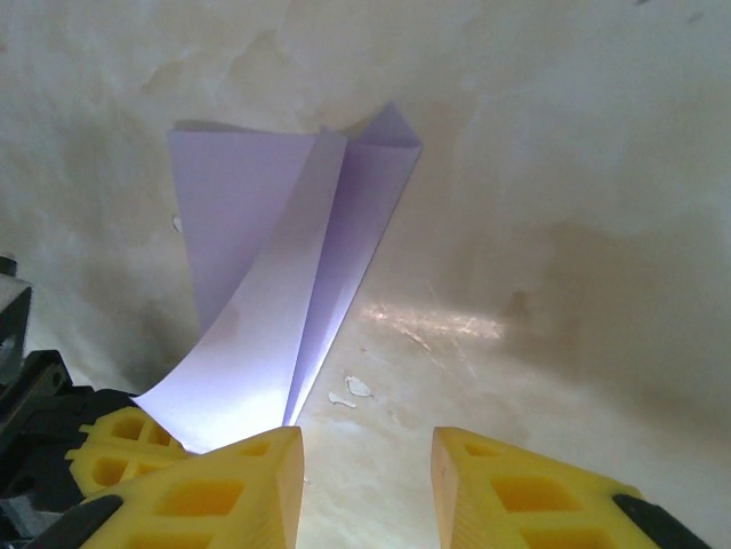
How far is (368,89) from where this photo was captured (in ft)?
0.342

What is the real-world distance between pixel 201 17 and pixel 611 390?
0.459 feet

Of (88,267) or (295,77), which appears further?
(88,267)

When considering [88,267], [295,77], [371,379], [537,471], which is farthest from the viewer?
[88,267]

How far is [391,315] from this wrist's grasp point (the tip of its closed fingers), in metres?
0.040

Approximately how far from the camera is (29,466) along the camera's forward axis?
146 millimetres

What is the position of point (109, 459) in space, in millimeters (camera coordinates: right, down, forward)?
(-88, 61, 152)

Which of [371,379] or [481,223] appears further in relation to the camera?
[371,379]

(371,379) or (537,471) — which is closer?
(537,471)

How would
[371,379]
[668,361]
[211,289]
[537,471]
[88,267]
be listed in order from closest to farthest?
[537,471]
[668,361]
[371,379]
[211,289]
[88,267]

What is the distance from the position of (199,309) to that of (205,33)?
92mm

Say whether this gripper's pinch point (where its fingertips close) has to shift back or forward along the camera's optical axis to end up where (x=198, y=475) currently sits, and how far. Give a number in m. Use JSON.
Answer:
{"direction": "back", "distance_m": 0.023}

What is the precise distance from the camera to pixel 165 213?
158 millimetres

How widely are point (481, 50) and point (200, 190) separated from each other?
9.6 cm

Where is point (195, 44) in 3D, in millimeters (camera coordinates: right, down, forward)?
(-48, -66, 125)

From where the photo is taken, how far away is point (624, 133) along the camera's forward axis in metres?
0.082

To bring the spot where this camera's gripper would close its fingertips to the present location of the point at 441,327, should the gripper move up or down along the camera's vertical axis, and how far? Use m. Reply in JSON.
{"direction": "up", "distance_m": 0.023}

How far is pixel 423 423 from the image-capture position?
13.1 cm

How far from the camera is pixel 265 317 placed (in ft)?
0.461

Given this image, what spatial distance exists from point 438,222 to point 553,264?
28mm

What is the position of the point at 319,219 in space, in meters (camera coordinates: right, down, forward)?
(-0.013, -0.017, 0.124)

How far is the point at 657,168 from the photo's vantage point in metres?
0.081

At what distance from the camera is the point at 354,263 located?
124mm

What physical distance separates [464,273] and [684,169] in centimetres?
4.8

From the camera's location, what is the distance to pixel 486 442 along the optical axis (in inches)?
3.22

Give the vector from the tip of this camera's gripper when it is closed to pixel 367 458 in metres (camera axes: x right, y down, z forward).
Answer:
(0.000, 0.024, 0.055)

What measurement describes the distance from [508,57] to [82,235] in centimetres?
18.4
